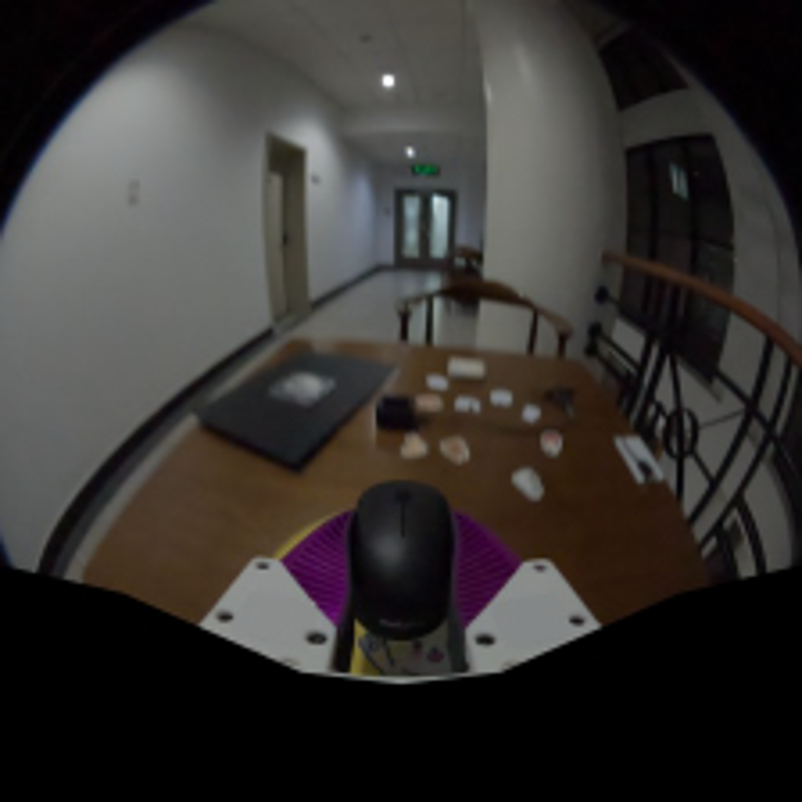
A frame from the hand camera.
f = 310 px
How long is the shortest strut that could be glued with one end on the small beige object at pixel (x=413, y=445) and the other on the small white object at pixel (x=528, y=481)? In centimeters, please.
10.6 cm
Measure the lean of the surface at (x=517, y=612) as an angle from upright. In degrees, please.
65 deg
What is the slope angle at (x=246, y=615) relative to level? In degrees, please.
26 deg
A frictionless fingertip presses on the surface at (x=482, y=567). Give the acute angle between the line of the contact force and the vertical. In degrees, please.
26 deg
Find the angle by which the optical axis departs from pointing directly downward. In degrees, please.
59 deg
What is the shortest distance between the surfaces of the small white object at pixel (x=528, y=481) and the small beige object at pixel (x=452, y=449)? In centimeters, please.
6.0 cm
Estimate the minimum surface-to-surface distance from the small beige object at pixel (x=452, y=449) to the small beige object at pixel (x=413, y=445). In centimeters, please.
1.9 cm
